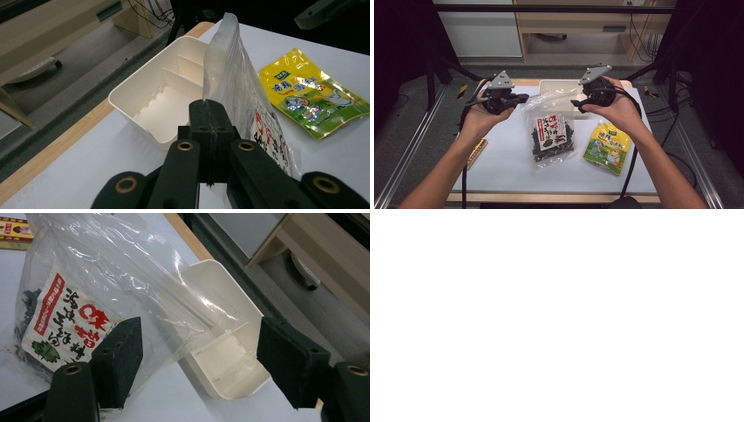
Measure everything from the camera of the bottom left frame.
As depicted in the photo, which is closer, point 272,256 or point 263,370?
point 263,370

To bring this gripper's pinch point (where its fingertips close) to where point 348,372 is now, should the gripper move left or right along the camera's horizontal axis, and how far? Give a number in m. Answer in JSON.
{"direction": "right", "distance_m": 0.045}

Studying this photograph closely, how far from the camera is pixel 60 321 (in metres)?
0.18

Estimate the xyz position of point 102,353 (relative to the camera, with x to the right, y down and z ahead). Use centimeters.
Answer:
(-2.8, 1.2, 6.4)

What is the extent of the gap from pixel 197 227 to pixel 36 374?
1.62 m

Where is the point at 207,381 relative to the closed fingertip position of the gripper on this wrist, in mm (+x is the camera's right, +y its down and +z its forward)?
(28, 94, 190)

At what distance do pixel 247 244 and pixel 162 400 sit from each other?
1455 millimetres

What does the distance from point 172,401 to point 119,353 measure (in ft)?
0.90

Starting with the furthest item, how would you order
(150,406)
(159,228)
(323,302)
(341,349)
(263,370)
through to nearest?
(323,302) → (341,349) → (159,228) → (263,370) → (150,406)

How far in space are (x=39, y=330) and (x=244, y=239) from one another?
1.55 meters

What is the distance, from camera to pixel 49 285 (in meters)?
0.17

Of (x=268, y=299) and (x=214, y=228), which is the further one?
(x=214, y=228)

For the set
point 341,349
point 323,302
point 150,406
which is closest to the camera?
point 150,406

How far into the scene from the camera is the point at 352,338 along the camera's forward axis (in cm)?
147.8

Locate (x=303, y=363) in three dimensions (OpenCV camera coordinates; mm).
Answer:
(44, 17, 69)

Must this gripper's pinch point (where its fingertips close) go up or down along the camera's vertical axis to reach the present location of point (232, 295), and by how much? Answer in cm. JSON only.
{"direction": "up", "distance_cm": 5.3}

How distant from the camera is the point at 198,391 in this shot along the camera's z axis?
333 millimetres

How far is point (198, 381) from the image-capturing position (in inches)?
13.43

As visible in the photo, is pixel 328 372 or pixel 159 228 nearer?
pixel 328 372

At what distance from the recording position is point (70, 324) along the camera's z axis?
7.15 inches

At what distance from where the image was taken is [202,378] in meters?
0.31

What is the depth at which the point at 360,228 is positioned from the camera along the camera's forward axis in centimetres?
73.7

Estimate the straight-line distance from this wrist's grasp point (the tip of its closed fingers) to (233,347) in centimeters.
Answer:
30.1

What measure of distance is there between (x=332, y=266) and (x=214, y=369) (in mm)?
1173

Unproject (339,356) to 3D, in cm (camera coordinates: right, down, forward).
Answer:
(110.7, 27.5, 134.2)

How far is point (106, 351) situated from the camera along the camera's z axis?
6.6cm

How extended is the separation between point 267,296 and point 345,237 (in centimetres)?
55.7
